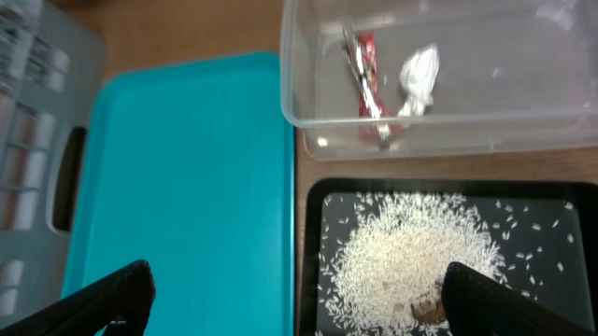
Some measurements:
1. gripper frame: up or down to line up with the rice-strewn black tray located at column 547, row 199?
down
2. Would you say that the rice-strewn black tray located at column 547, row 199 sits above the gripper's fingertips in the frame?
yes
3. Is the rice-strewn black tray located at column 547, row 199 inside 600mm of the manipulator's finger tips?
yes
